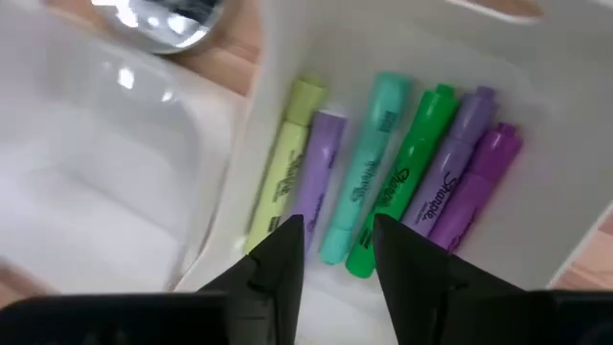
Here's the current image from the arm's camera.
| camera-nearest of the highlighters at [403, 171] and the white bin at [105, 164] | the highlighters |
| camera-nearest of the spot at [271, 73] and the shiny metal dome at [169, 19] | the spot at [271, 73] |
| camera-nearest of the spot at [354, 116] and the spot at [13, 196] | the spot at [354, 116] |
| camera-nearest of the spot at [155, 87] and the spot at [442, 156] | the spot at [442, 156] |
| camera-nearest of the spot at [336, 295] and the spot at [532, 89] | the spot at [532, 89] |
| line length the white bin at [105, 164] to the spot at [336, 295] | 0.203 m |
